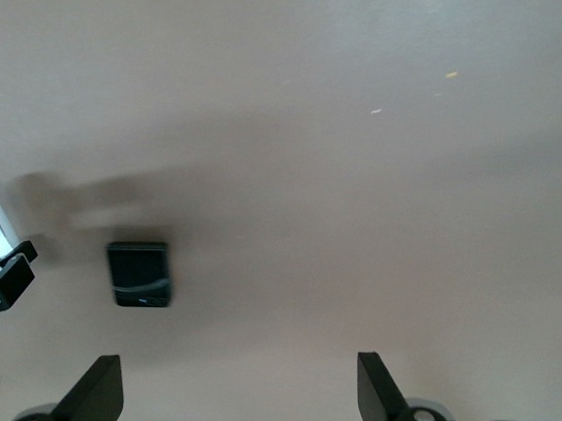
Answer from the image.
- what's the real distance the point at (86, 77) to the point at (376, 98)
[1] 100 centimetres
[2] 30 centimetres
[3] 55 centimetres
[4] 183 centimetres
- 2
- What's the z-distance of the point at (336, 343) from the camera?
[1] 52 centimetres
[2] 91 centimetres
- 1
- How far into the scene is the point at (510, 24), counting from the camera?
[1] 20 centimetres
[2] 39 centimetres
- 2
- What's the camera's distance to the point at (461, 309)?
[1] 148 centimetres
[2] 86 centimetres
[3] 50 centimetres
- 3
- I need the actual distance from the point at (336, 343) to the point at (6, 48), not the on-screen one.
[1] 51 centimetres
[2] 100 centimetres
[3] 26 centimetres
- 1
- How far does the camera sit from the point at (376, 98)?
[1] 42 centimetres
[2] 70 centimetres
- 1
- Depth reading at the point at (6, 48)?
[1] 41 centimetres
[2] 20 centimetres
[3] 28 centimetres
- 1
